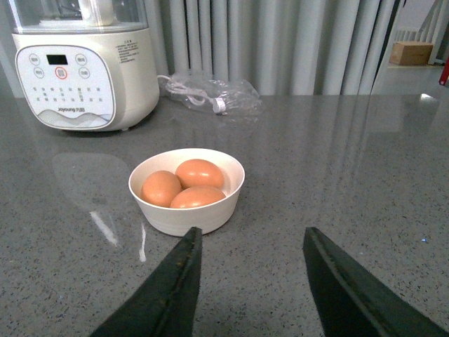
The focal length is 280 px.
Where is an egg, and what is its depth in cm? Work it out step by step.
Position in the image: (197, 196)
Edge pixels: (172, 200), (222, 192)
Apparent span = √((222 − 172)² + (200 − 192)²) = 51 px
Physical span ≈ 4.9 cm
Distance from the camera = focal length × physical span ÷ apparent span = 280 × 4.9 ÷ 51 = 26.9 cm
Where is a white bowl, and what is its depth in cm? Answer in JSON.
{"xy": [173, 221], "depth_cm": 25.6}
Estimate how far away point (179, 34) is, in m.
0.663
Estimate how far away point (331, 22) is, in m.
0.664
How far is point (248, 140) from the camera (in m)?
0.482
